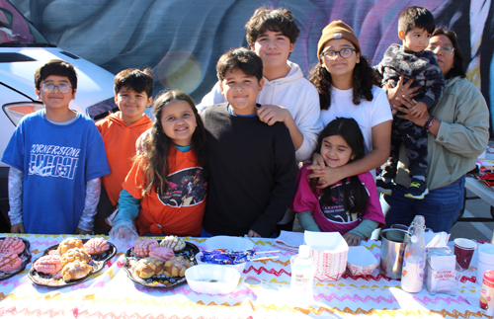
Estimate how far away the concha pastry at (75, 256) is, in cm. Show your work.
Endpoints: (61, 259), (90, 255)
True size ≈ 14.7 cm
Size in the image = √((90 - 61)² + (259 - 255)²) = 29 px
Focal length ≈ 330 px
Distance from the camera = focal length × true size / size in the image = 330 × 14.7 / 29 = 167.3 cm
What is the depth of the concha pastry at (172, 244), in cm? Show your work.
Endpoints: (161, 239), (184, 248)
True size ≈ 12.9 cm
Size in the image = √((184 - 161)² + (248 - 239)²) = 25 px
Distance from the camera = focal length × true size / size in the image = 330 × 12.9 / 25 = 170.3 cm
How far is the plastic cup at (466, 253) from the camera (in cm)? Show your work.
Endpoints: (465, 238), (465, 269)
True size ≈ 16.2 cm
Size in the image = 269 - 238 = 31 px
Distance from the camera = focal length × true size / size in the image = 330 × 16.2 / 31 = 172.5 cm
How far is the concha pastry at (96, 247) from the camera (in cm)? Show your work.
Endpoints: (83, 249), (108, 244)
True size ≈ 13.8 cm
Size in the image = √((108 - 83)² + (249 - 244)²) = 25 px
Distance from the camera = focal length × true size / size in the image = 330 × 13.8 / 25 = 182.2 cm
